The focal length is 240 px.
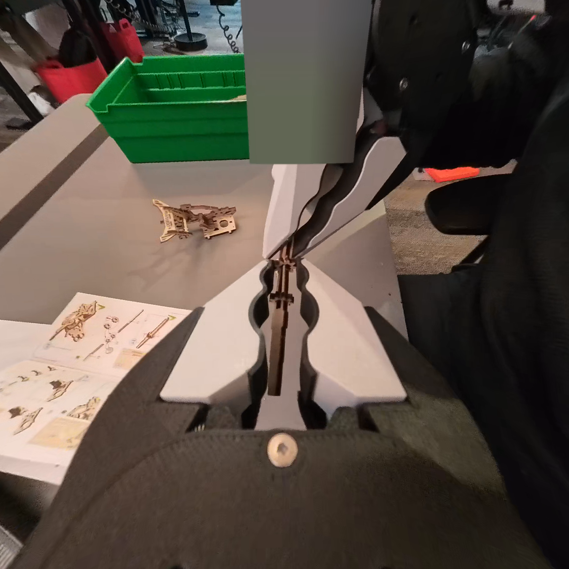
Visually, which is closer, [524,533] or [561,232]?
[524,533]

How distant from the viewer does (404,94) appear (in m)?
0.124

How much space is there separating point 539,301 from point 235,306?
22.9 cm

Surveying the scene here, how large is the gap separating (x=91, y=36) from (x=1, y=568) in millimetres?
3570

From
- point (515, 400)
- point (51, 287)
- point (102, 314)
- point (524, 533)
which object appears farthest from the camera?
point (51, 287)

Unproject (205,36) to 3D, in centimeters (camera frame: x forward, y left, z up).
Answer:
(283.7, 94.2, 294.9)

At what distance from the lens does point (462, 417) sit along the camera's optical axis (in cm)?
5.9

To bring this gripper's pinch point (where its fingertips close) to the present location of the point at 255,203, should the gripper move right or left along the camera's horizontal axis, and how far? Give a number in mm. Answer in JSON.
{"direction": "left", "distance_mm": 48}

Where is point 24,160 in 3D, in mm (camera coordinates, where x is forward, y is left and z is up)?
(472, 515, 245)

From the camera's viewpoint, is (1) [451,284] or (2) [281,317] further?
(1) [451,284]

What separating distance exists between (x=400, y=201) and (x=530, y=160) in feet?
4.402

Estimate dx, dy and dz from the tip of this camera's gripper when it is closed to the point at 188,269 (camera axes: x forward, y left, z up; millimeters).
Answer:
(178, 133, 5)

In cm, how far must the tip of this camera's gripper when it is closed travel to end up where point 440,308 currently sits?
25.2

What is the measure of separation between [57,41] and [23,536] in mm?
3310

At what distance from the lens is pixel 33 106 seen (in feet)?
5.602

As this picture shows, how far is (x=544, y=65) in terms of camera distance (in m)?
0.207

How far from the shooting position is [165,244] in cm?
35.4

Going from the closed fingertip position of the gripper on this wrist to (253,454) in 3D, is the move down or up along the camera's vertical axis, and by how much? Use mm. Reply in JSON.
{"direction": "down", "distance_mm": 50}

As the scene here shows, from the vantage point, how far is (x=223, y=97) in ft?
1.750

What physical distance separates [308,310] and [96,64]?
3013mm

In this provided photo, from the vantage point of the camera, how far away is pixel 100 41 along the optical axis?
2267mm

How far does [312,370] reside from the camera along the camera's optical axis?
0.229 ft

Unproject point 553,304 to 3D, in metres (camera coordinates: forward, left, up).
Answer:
(0.168, -0.189, -0.014)

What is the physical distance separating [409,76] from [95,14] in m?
3.626

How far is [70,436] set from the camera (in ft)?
0.615

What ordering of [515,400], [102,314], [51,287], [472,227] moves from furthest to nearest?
[51,287], [102,314], [472,227], [515,400]

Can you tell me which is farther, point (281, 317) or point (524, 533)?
point (281, 317)
